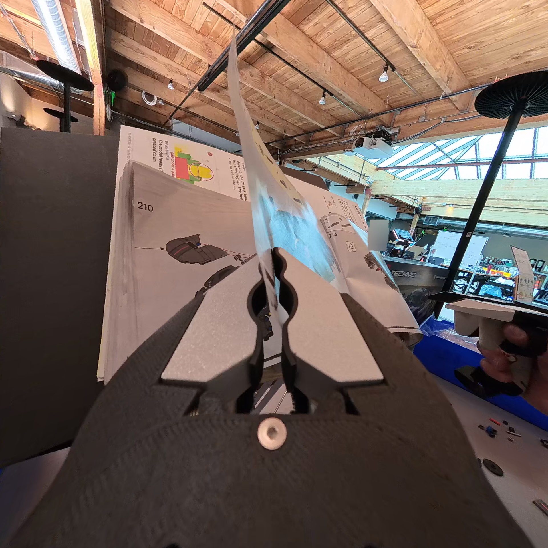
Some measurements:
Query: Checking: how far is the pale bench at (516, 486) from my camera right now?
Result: Somewhere near 34 centimeters.
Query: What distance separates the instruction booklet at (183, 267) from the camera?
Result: It's 21 centimeters away.
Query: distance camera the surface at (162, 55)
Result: Roughly 420 centimeters.
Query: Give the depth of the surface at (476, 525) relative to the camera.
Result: I'd estimate 4 centimeters.
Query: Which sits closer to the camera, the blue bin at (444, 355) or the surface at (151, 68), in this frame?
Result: Closer: the blue bin at (444, 355)
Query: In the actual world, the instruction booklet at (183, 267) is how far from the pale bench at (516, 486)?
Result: Somewhere around 55 centimeters.
